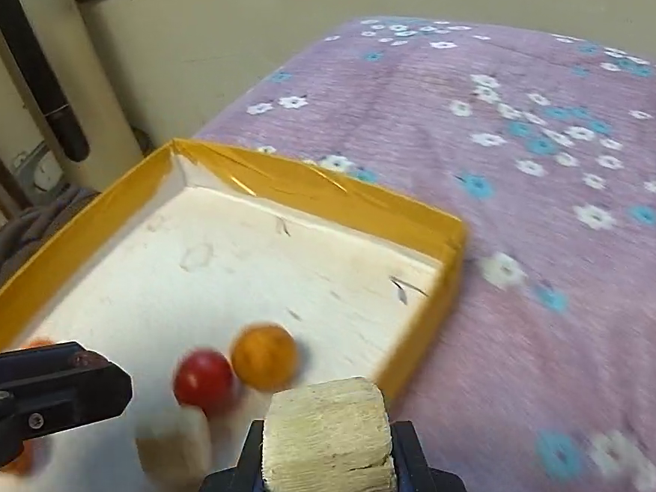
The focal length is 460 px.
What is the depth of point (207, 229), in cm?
30.3
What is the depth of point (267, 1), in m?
1.184
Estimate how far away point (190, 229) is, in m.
0.307
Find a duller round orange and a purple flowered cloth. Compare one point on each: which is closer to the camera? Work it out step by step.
Duller round orange: at (265, 350), depth ≈ 20.8 cm
Purple flowered cloth: at (636, 239), depth ≈ 24.0 cm
Depths: 20.8 < 24.0
Answer: duller round orange
